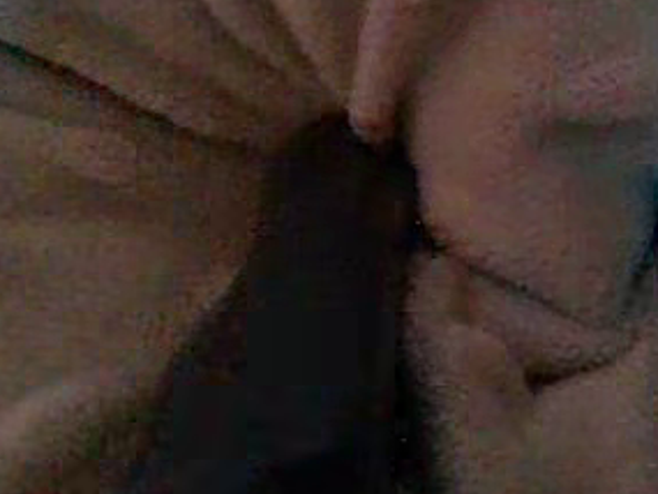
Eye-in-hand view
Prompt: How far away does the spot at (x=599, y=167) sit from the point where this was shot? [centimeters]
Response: approx. 7.2 centimeters

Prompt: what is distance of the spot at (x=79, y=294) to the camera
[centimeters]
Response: approx. 9.0 centimeters

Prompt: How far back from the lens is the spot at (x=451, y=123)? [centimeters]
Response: approx. 7.6 centimeters

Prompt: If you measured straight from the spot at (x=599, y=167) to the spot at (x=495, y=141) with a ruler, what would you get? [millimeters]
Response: approx. 9 millimeters

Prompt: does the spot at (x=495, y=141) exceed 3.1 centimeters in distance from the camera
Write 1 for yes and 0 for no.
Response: 1

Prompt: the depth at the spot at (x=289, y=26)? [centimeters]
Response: approx. 8.5 centimeters

